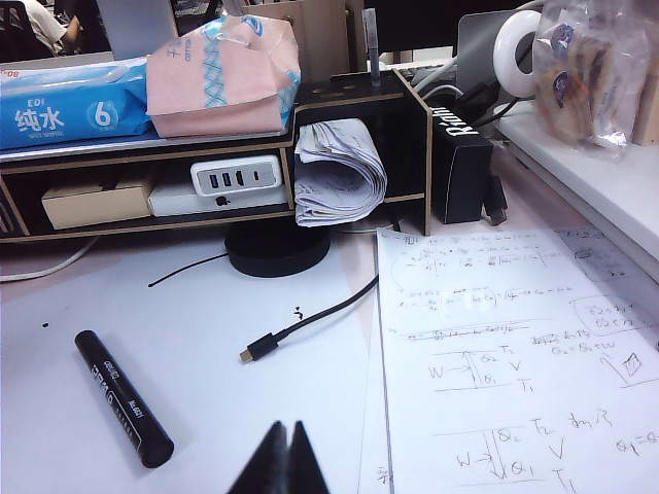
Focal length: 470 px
Q: camera to the pink pack seen at column 224, row 79 distance pls
Use centimetres. A rough figure will do. Digits only.
A: 38
Q: how far is the marker seen at column 154, row 447 in front of gripper along the direction its pointing
Use centimetres. A rough figure will do. Digits only.
A: 10
Q: How far forward must the end effector still travel before its fingertips draw level with the blue wipes pack seen at column 85, row 102? Use centimetres. A rough figure will do. Digits only.
A: 32
Q: Say the move that gets the fingers lined up with the marker seen at column 154, row 447. Use centimetres. A rough figure will do.
A: 9 to the left; 14 down
